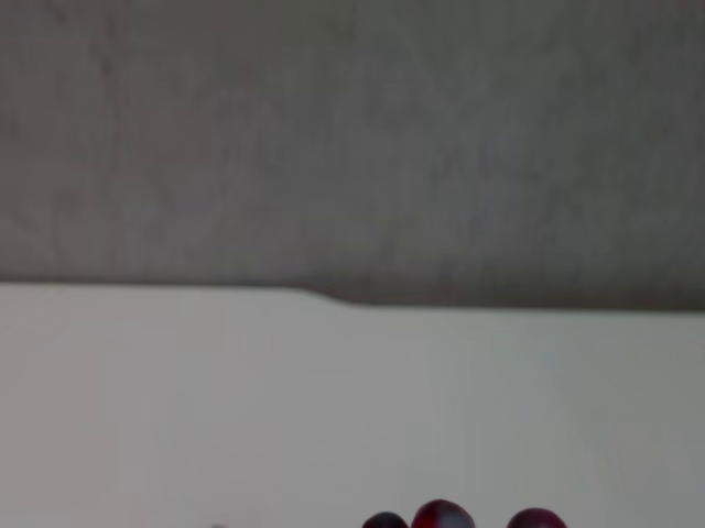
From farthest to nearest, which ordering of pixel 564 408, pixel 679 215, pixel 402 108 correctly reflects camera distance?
pixel 679 215 → pixel 402 108 → pixel 564 408

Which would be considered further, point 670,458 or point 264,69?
point 264,69

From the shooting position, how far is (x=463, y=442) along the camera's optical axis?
34.4 centimetres

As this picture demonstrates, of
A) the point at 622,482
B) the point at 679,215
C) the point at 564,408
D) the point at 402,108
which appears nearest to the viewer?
the point at 622,482

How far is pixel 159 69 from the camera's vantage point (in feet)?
1.29

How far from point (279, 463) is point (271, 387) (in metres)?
0.06

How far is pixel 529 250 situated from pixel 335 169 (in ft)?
0.50

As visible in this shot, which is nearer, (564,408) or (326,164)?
(564,408)

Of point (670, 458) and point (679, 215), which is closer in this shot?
point (670, 458)

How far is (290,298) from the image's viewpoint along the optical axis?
1.480ft

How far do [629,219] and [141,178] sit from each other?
0.33m

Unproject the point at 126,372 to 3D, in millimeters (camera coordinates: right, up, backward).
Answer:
(-118, -57, -366)

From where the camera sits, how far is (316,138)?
16.65 inches

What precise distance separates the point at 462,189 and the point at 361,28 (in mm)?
125

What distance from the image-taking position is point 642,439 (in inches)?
14.39

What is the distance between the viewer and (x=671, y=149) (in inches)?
18.04

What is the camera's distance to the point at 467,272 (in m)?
0.48

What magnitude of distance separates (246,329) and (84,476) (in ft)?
0.46

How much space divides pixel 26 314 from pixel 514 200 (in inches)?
12.59

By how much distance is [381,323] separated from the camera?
436 millimetres

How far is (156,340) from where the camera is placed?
1.295ft

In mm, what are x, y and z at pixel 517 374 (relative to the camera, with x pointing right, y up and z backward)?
(103, -65, -404)

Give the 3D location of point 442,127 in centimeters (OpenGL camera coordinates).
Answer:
(6.2, 9.0, -42.9)
